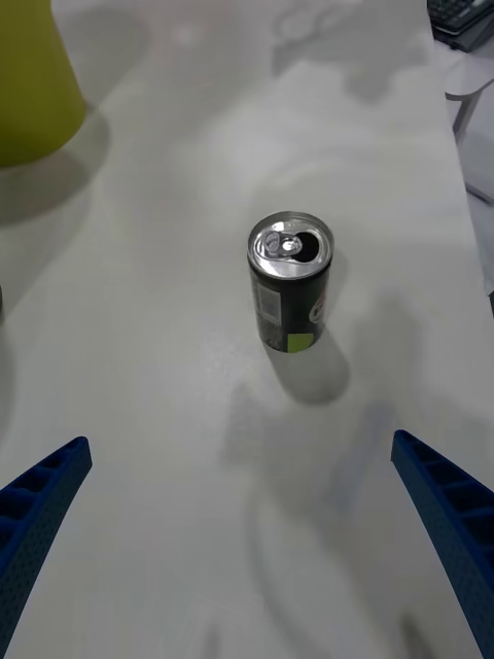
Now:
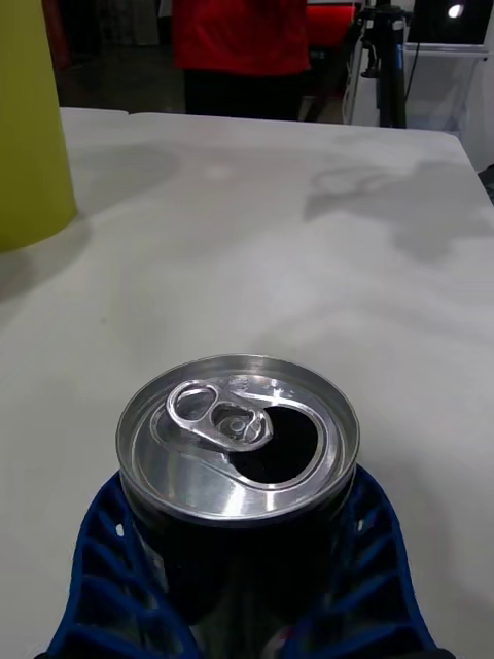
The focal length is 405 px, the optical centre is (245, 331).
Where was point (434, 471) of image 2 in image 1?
[369, 245]
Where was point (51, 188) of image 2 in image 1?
[68, 91]
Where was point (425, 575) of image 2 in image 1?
[363, 291]
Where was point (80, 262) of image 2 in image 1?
[112, 151]
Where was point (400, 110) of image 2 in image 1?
out of view
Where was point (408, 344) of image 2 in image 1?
[356, 172]
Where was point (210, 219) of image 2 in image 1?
[197, 91]
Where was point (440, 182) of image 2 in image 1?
[388, 6]
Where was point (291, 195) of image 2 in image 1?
[258, 49]
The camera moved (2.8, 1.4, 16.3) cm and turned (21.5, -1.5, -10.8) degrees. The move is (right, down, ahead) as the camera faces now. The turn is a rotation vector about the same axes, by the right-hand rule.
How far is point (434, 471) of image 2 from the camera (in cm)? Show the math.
Same point in image 1: (369, 245)
Lens distortion: small
Without the rotation = (369, 245) rotated by (-21.5, 1.5, 10.8) degrees = (381, 424)
Shift in x = 381 - 434 = -53 px
Pixels from centre = 381 - 245 = 136 px
Depth = (focal length · move right - pixels from centre · move ahead) / shift = (405 · 2.8 - 136 · 16.3) / (-53) = (1134 - 2216.8) / (-53) = -1082.8 / (-53) = 20.4 cm
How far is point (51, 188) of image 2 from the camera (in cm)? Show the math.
Same point in image 1: (68, 91)
Lens distortion: small
Without the rotation = (68, 91) rotated by (-21.5, 1.5, 10.8) degrees = (132, 244)
Shift in x = 132 - 51 = 81 px
Pixels from centre = 132 - 245 = -113 px
Depth = (focal length · move right - pixels from centre · move ahead) / shift = (405 · 2.8 - (-113) · 16.3) / 81 = (1134 - (-1841.9)) / 81 = 2975.9 / 81 = 36.7 cm
